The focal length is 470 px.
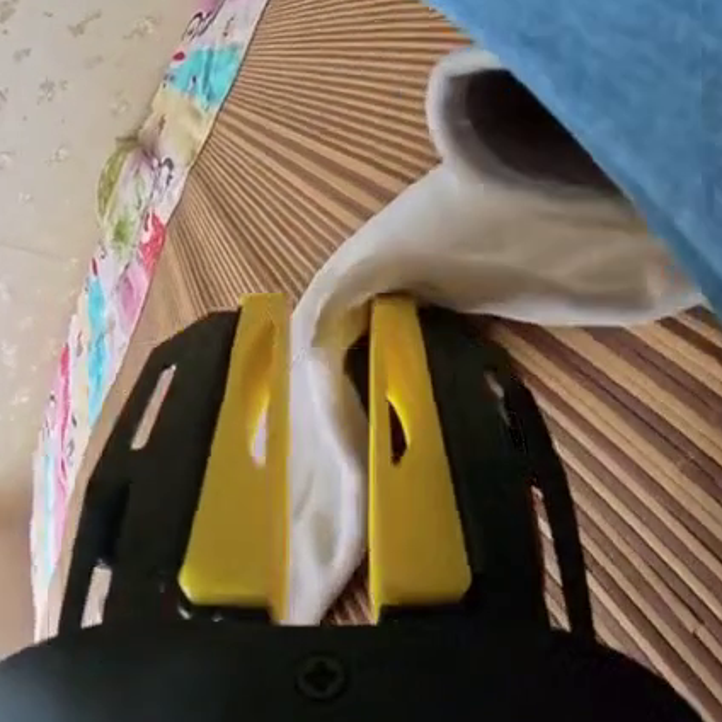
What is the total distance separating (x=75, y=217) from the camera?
1.37 metres

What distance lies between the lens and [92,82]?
115.3cm

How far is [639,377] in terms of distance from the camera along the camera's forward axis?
0.18 metres

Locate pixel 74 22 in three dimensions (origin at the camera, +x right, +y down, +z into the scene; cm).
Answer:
(-84.6, -99.7, 101.8)

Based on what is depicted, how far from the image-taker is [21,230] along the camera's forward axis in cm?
130.1

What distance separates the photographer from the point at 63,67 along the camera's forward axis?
1.08 meters

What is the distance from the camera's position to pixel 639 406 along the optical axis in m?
0.18

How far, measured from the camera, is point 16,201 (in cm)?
124.0

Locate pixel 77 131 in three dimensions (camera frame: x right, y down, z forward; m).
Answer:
(-0.894, -0.714, 1.218)

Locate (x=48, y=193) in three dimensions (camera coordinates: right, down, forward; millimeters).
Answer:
(-1023, -535, 1279)

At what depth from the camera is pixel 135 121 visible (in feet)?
4.22

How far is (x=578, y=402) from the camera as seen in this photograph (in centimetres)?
19.7
